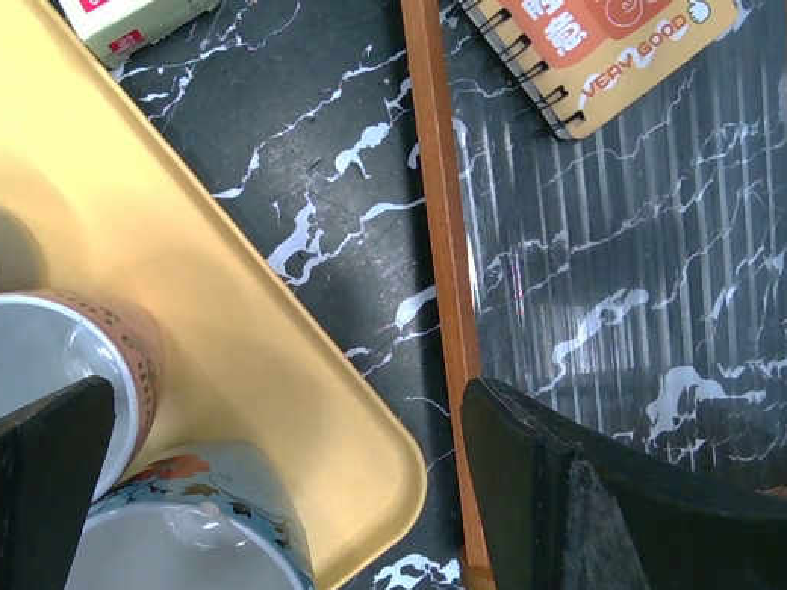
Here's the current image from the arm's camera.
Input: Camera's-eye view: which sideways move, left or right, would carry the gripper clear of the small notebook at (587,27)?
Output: Left.
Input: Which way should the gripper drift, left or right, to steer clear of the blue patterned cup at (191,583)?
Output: Right.
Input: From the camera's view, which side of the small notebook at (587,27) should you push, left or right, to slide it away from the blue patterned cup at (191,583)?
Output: Left.
